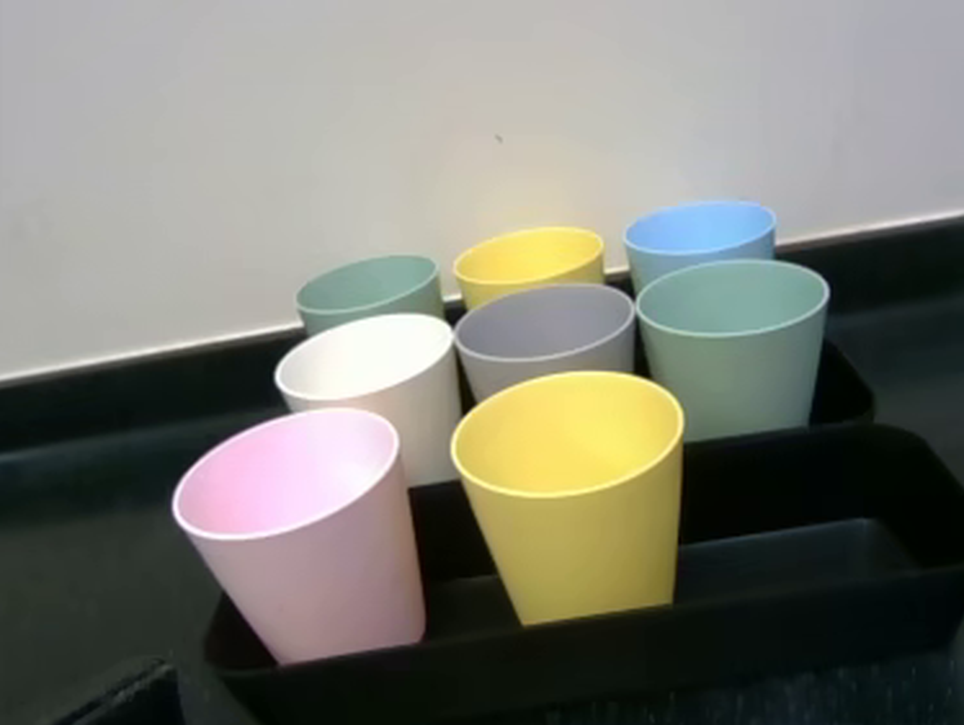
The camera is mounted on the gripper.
If a robot asked for the leftmost of the white cup at (x=375, y=357) and the yellow cup at (x=568, y=442) picked the white cup at (x=375, y=357), did it make a mistake? no
Which vertical rule-of-thirds line is the black tray at (x=838, y=532) farther from: right or left? left
Tap the white cup at (x=375, y=357) on its side nearest the grey cup at (x=550, y=331). Does it scoot left or right as the camera sees it? left
If the photo were rotated 180 degrees, which side of the yellow cup at (x=568, y=442) would the pink cup at (x=333, y=607) be on, right or left? right
If the grey cup at (x=550, y=331) and the pink cup at (x=333, y=607) were accidentally swapped, on which side of the grey cup at (x=550, y=331) would the pink cup at (x=333, y=607) then be, left or right? right
Suppose a haze effect is added that grows stronger toward the top of the picture; which of the yellow cup at (x=568, y=442) or the grey cup at (x=550, y=331) looks hazier? the grey cup
